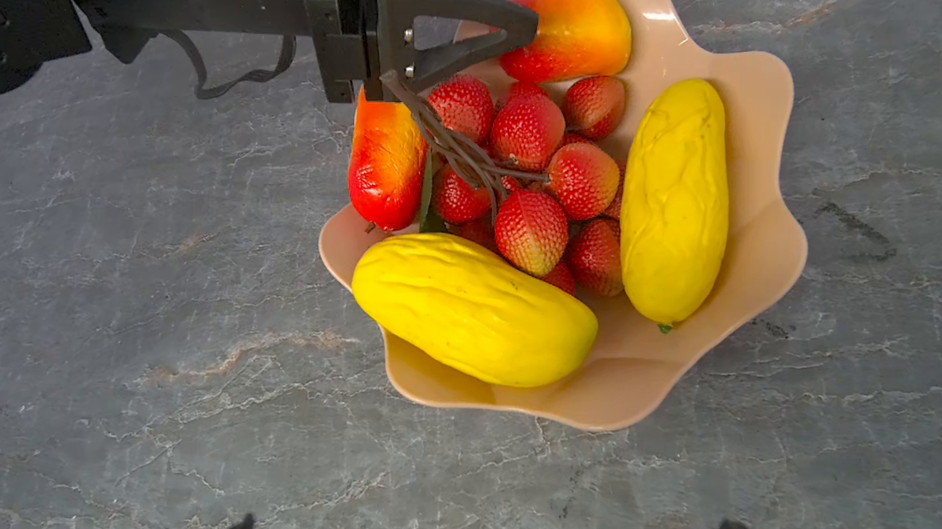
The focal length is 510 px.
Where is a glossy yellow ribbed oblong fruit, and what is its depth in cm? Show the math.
Pixel: (484, 317)
Edge pixels: (366, 252), (577, 368)
Apparent span = sqrt((577 - 366)^2 + (368 - 252)^2) = 241 px
True span ≈ 11.4 cm
Depth = focal length * true span / apparent span = 510 * 11.4 / 241 = 24.1 cm
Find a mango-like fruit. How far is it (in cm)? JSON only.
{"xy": [584, 27], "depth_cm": 27.8}
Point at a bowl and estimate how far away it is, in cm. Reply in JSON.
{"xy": [639, 361], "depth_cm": 23.8}
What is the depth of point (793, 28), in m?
0.33
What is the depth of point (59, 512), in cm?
35.0
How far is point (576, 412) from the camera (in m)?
0.22
